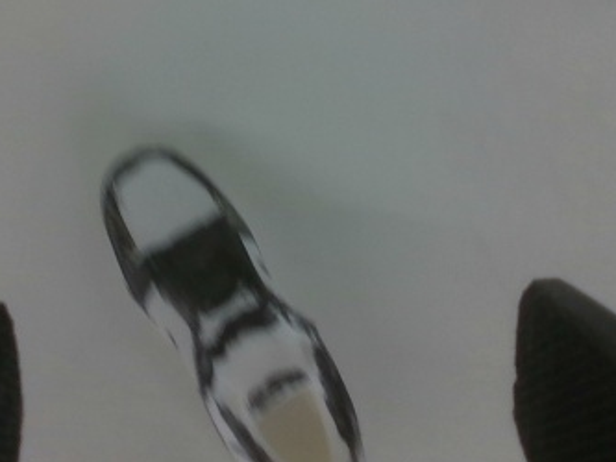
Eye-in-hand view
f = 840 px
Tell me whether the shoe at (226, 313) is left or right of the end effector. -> left
